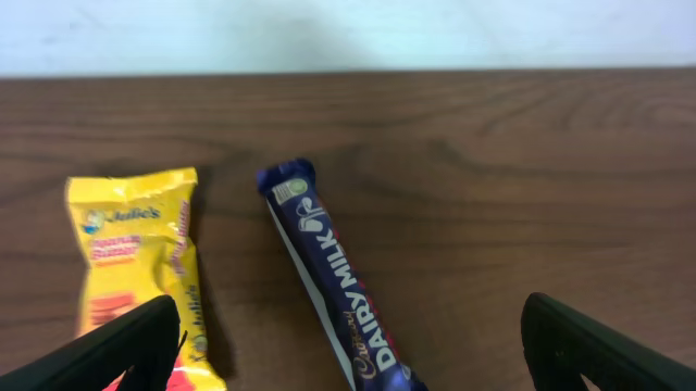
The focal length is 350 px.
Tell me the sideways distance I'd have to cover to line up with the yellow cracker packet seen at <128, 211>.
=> 11.2 centimetres left or so.
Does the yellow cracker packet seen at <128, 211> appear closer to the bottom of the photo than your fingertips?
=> No.
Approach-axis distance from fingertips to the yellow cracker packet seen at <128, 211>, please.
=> Estimated 8.8 centimetres.
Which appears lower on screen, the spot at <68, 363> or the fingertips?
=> In the image, the spot at <68, 363> appears lower than the fingertips.
